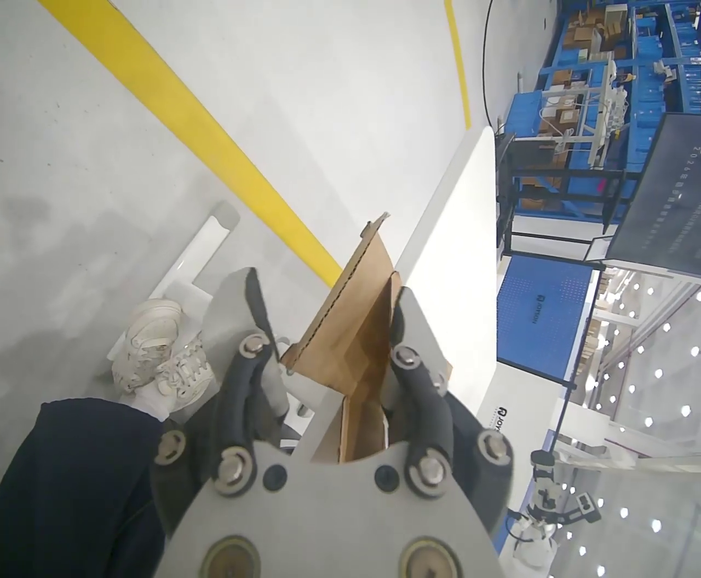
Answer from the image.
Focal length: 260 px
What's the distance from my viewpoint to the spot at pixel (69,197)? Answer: About 45.4 centimetres.
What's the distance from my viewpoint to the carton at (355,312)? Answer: About 13.2 centimetres.
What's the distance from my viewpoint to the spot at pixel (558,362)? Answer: About 281.2 centimetres.
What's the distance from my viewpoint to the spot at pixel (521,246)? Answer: About 357.3 centimetres.
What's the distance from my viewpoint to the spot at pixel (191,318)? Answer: About 51.8 centimetres.
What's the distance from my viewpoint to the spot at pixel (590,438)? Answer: About 366.8 centimetres.
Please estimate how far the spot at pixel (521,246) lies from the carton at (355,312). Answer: About 435.8 centimetres.
